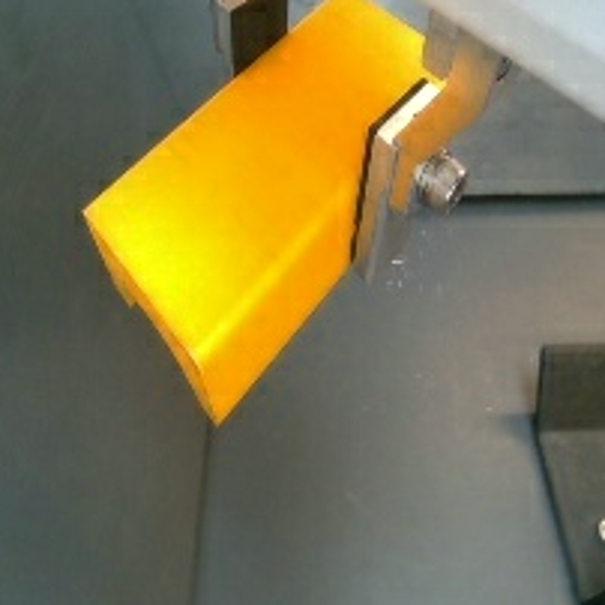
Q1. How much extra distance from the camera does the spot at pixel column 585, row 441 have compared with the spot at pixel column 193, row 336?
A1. 188mm

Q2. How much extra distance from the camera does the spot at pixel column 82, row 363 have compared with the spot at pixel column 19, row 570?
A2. 47mm

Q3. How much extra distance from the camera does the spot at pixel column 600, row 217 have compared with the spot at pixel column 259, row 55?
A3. 235mm

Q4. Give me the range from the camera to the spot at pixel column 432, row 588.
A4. 261mm

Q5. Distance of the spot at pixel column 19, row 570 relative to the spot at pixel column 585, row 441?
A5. 306mm

